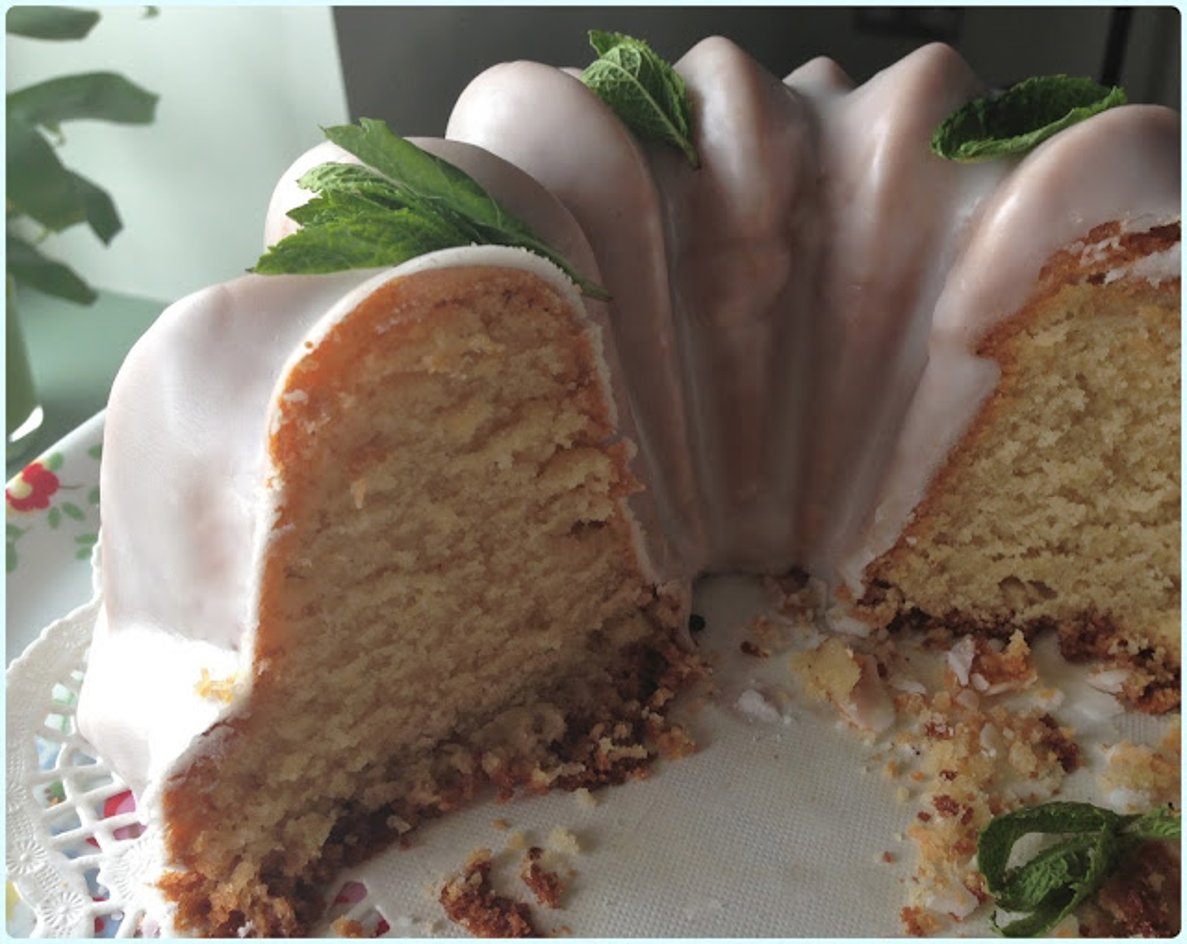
> Say how far the bundt cake at pixel (627, 455) is from the cake crumb at pixel (485, 904). Report lengths in cm.
8.2 cm.
> Range to the mint sprig at pixel (394, 212)? Report lengths in cm.
28.7 cm.
> what is distance between the spot at pixel (1171, 496) and the mint sprig at pixel (394, 212)
Report lengths in cm.
15.2 cm.
> The spot at pixel (1104, 186) and the spot at pixel (885, 125): distance? Report lengths in cm.
4.1 cm.
> the depth at the spot at pixel (759, 364)? Report lengths in cm.
34.4 cm.
> How far away from the viewer does the bundt cake at pixel (627, 455) sit? Report lengths in cm.
32.5 cm.
> The cake crumb at pixel (485, 904) is how far from the camera? Report lengths in cm.
30.6 cm.
